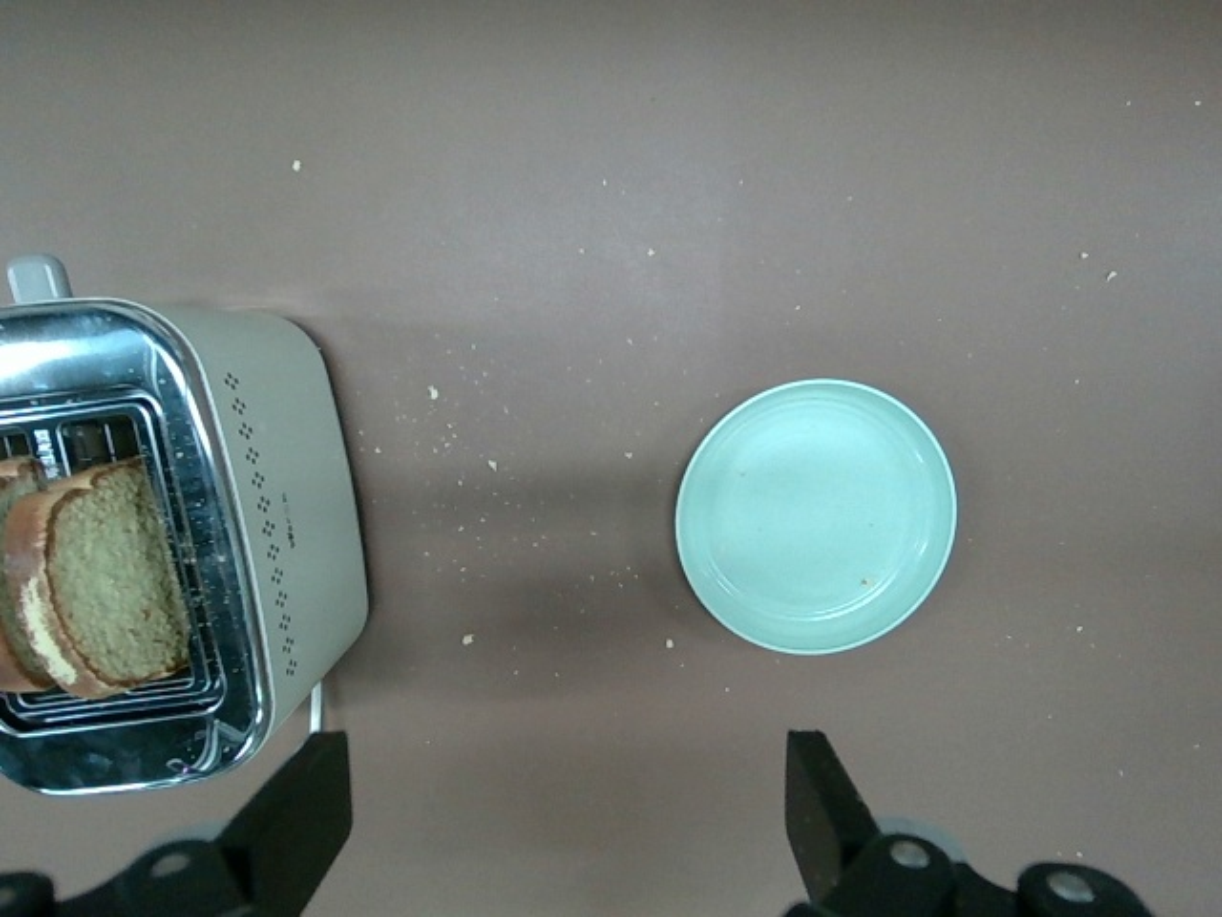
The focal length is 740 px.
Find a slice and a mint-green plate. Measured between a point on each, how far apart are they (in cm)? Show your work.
Slice: at (86, 549), depth ≈ 33.0 cm
Mint-green plate: at (816, 497), depth ≈ 53.4 cm
Difference across the image ≈ 38.3 cm
Depth difference = 53.4 - 33.0 = 20.4 cm
Straight-line distance = √(difference across the image² + depth difference²) = √(38.3² + 20.4²) = 43.4 cm
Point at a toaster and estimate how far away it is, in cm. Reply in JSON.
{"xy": [218, 396], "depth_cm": 36.3}
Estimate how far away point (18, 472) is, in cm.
33.9
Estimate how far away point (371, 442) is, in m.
0.53
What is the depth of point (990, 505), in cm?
54.0
